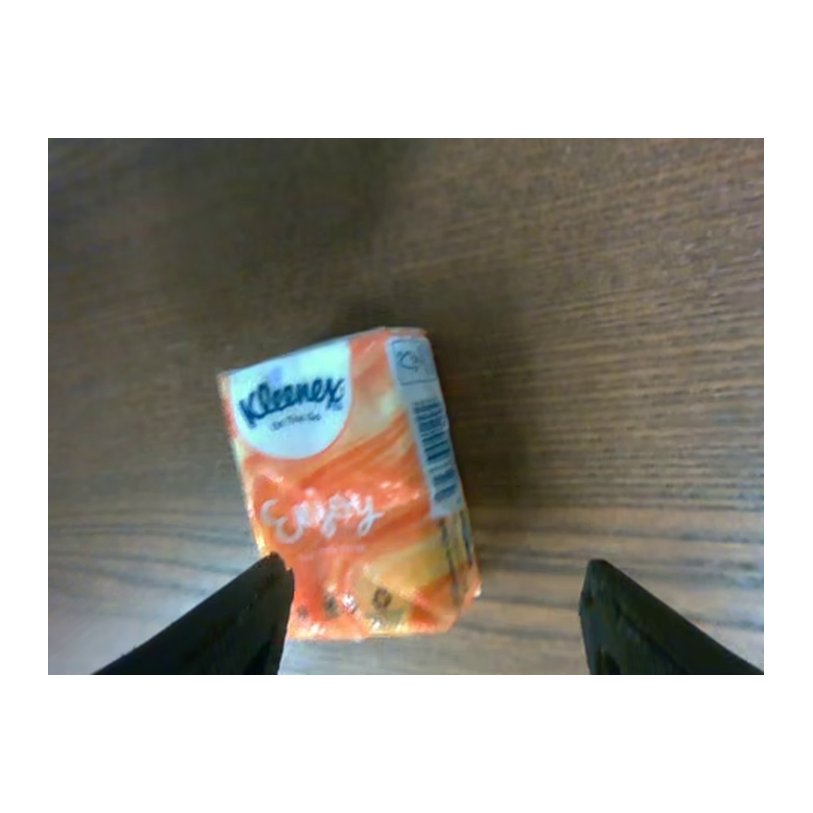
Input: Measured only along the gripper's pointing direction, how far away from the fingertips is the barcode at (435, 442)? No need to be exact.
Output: approximately 3 centimeters
